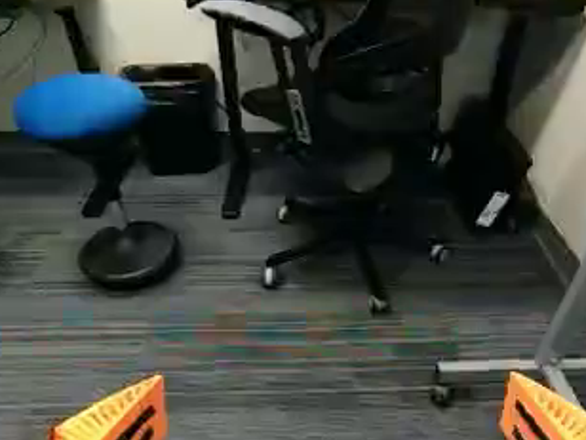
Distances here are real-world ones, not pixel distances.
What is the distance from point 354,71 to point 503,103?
3.879 feet

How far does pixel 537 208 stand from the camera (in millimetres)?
1700

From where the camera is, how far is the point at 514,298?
141.5cm

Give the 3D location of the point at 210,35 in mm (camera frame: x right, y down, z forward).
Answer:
(-339, -759, 2054)

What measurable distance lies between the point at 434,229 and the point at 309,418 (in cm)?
97.0

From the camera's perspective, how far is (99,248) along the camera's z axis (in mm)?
1553

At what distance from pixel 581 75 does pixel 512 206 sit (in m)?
0.48

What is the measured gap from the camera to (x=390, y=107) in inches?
46.96

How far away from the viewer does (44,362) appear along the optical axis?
1252 millimetres

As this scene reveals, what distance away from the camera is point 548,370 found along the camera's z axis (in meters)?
1.04

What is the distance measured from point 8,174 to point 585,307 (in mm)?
2309

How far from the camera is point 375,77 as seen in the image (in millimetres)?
1133

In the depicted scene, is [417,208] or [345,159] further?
[417,208]

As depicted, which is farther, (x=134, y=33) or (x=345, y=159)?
(x=134, y=33)

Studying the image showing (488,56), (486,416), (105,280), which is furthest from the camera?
(488,56)

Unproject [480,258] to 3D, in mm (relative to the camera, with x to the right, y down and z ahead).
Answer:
(681, 137, 1599)

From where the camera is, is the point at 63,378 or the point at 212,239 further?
the point at 212,239

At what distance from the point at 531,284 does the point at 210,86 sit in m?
1.50

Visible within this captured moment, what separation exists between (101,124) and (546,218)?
1.50m

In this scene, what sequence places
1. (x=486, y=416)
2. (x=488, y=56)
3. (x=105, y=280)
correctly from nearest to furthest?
(x=486, y=416) → (x=105, y=280) → (x=488, y=56)

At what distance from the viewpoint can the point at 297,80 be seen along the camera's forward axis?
43.94 inches

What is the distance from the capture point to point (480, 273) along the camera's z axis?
5.006ft

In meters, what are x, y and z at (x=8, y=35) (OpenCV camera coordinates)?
(-1.174, -0.752, 2.081)
